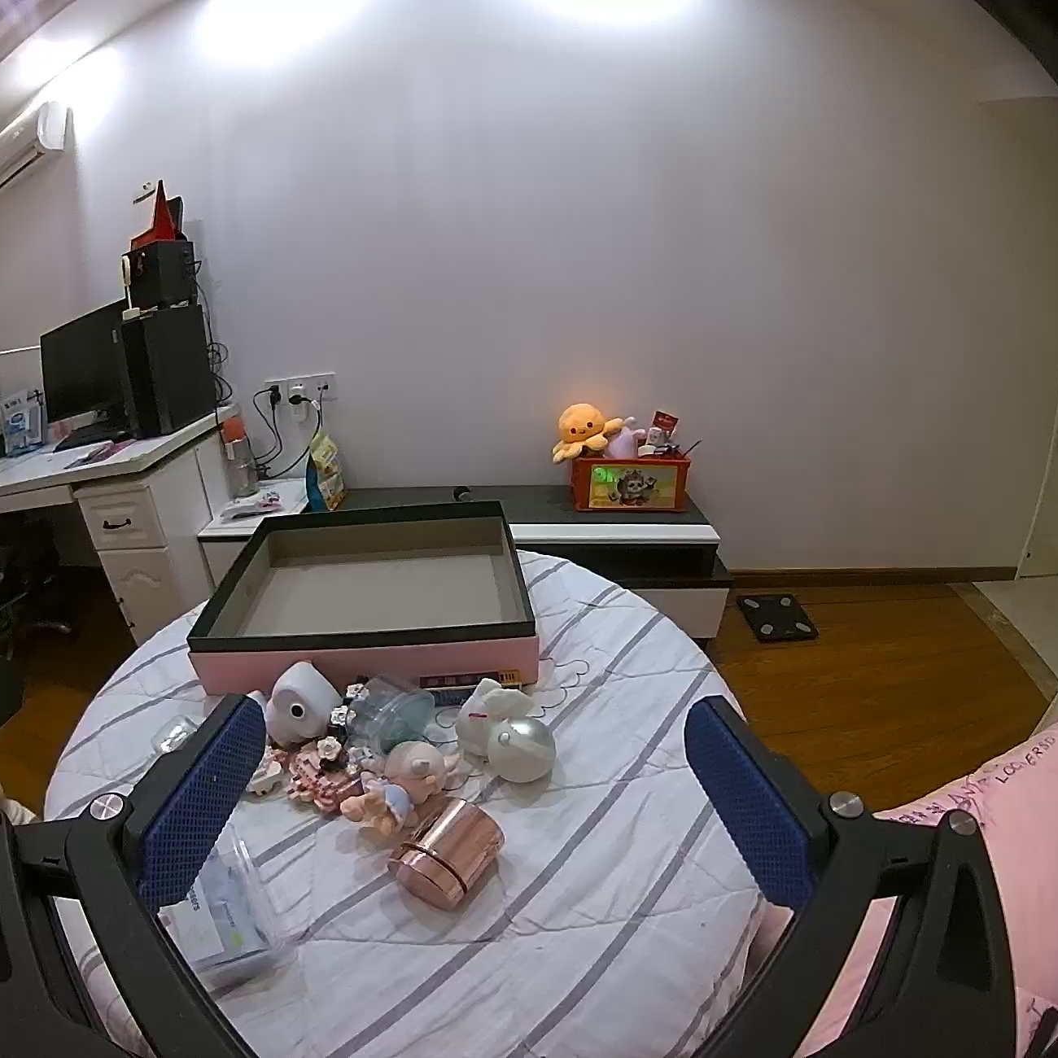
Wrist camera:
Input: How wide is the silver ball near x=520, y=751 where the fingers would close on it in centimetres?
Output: about 4.2 cm
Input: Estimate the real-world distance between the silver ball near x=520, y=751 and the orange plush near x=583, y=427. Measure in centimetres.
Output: about 117.9 cm
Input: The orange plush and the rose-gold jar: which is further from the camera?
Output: the orange plush
